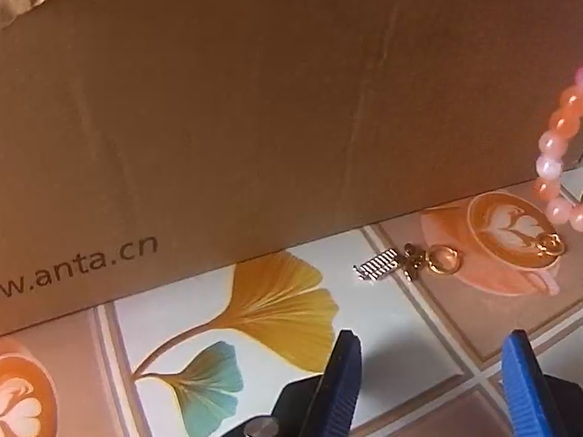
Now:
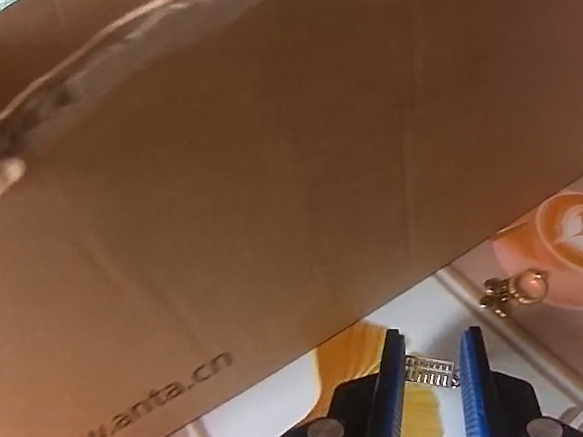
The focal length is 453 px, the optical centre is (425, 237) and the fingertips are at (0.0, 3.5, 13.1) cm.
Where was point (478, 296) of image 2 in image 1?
[393, 254]
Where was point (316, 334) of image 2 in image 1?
[239, 249]
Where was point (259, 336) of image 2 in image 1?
[186, 231]
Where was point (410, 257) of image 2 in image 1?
[340, 199]
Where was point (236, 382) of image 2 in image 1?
[155, 274]
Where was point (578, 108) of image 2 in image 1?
[533, 114]
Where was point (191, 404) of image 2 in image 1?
[108, 282]
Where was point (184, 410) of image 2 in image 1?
[101, 287]
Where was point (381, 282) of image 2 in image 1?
[308, 215]
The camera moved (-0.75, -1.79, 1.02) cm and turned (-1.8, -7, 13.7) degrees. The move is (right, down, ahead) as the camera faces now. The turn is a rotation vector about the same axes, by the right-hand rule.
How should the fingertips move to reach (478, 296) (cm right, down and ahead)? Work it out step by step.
Same point in image 1: (393, 254)
Lens distortion: small
Without the rotation = (393, 254) rotated by (1.8, 7, -13.7) degrees = (451, 240)
Parallax in y = 240 - 296 = -56 px
Pixels from centre = 240 - 237 = 3 px
Depth = (focal length × move down - pixels from centre × move ahead) / parallax = (453 × (-1.79) - 3 × 1.02) / (-56) = (-810.87 - 3.06) / (-56) = -813.93 / (-56) = 14.5 cm
Right of the camera = (x - centre x) × depth / focal length = (478 - 425) × 14.5 / 453 = 1.7 cm
Down from the camera = (y - centre y) × depth / focal length = (296 - 237) × 14.5 / 453 = 1.9 cm
Offset = (right, down, depth) - fingertips = (1.7, 1.9, 14.5) - (0.0, 3.5, 13.1) = (1.7, -1.6, 1.4) cm
If I closed now, would that point be between the fingertips? no
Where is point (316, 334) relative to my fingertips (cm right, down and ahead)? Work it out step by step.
Same point in image 1: (239, 249)
Lens distortion: small
Without the rotation = (239, 249) rotated by (1.8, 7, -13.7) degrees = (307, 270)
Parallax in y = 270 - 334 = -64 px
Pixels from centre = 270 - 237 = 33 px
Depth = (focal length × move down - pixels from centre × move ahead) / parallax = (453 × (-1.79) - 33 × 1.02) / (-64) = (-810.87 - 33.66) / (-64) = -844.53 / (-64) = 13.2 cm
Right of the camera = (x - centre x) × depth / focal length = (316 - 425) × 13.2 / 453 = -3.2 cm
Down from the camera = (y - centre y) × depth / focal length = (334 - 237) × 13.2 / 453 = 2.8 cm
Offset = (right, down, depth) - fingertips = (-3.2, 2.8, 13.2) - (0.0, 3.5, 13.1) = (-3.2, -0.7, 0.1) cm
If I closed now, would that point be between the fingertips? maybe
